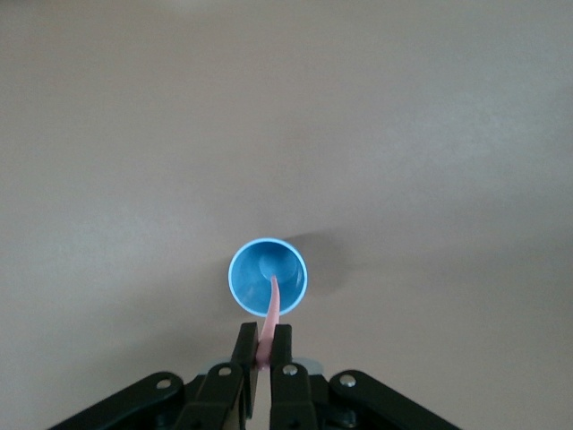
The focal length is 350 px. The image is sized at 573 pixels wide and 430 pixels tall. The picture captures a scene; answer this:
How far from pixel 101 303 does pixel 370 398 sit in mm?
469

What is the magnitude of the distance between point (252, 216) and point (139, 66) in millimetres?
252

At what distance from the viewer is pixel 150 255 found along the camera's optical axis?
464 mm

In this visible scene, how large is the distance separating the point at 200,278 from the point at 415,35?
415 mm

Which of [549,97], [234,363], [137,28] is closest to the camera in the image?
[234,363]

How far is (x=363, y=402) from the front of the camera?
0.10 meters

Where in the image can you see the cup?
(266, 275)

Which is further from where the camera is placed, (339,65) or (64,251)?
(64,251)

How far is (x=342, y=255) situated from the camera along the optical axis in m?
0.44

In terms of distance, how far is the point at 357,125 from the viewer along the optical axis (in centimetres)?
43.9

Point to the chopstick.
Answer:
(269, 309)

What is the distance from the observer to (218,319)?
457 millimetres

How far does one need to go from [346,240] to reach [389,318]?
0.371ft

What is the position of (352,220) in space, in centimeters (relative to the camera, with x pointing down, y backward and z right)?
(0.6, -44.1, 8.1)

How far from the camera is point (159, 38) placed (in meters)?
0.46

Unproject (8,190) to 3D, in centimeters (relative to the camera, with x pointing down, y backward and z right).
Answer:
(-3.6, -48.0, -39.2)

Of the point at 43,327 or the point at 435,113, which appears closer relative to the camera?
the point at 435,113

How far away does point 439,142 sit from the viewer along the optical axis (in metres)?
0.43

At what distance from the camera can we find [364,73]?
1.436 ft
